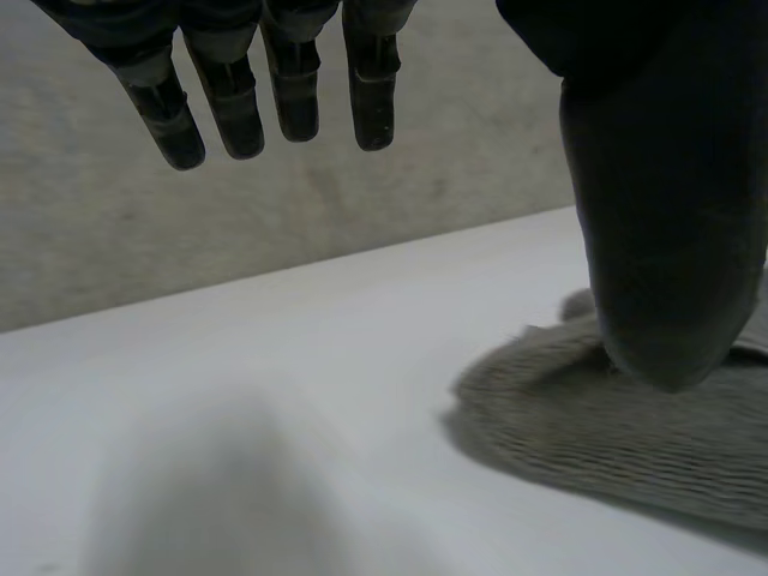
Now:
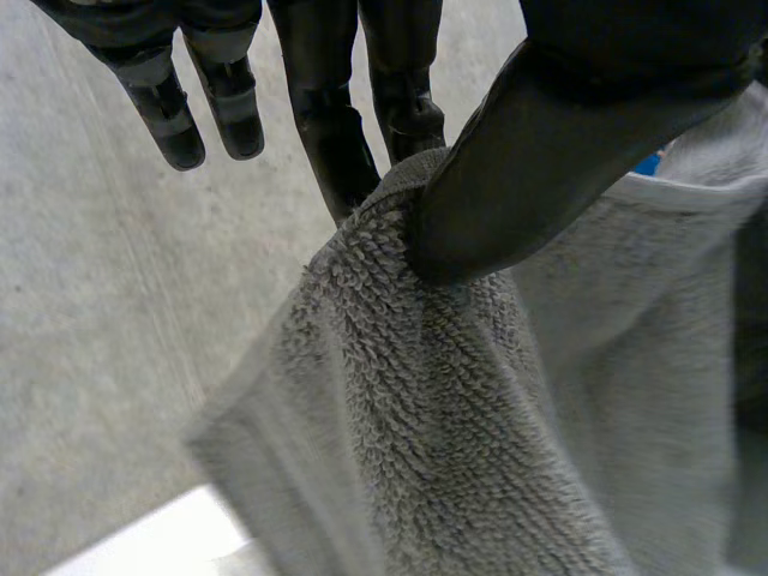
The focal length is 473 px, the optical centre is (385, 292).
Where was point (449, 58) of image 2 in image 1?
out of view
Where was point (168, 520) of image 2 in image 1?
[256, 285]
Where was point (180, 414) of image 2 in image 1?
[281, 190]
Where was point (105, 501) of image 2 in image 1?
[199, 253]
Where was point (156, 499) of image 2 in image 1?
[245, 268]
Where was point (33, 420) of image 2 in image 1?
[144, 148]
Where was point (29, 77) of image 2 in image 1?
out of view
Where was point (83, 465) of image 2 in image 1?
[184, 210]
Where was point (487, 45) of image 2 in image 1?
out of view
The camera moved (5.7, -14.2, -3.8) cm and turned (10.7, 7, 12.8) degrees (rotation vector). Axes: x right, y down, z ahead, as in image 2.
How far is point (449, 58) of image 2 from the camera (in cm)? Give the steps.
Same point in image 1: out of view, so can't triangulate
Estimated depth ≈ 90.3 cm
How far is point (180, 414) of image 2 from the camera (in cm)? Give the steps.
Same point in image 1: (281, 190)
Lens distortion: small
With the camera's turn undone = (281, 190) rotated by (-10.7, -7, -12.8) degrees = (210, 310)
Shift in y = 310 - 414 = -104 px
Pixels from centre = 310 - 292 = 18 px
Depth = (focal length * move down - pixels from centre * move ahead) / shift = (473 * (-14.2) - 18 * (-3.8)) / (-104) = (-6716.6 - (-68.4)) / (-104) = -6648.2 / (-104) = 63.9 cm
